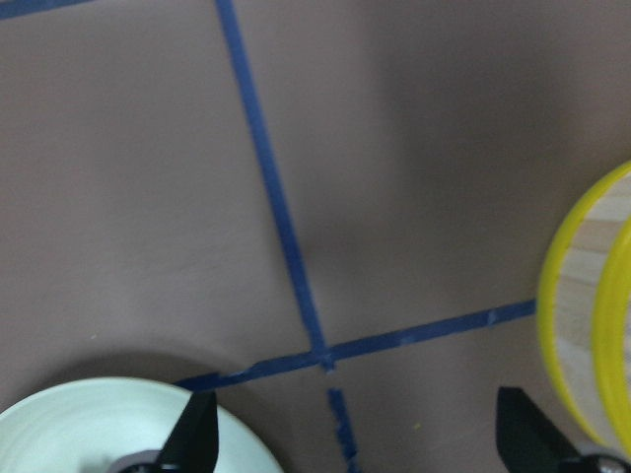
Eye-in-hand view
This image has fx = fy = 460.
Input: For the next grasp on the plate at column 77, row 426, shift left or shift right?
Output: left
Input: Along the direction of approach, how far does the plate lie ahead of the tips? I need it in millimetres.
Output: 100 mm
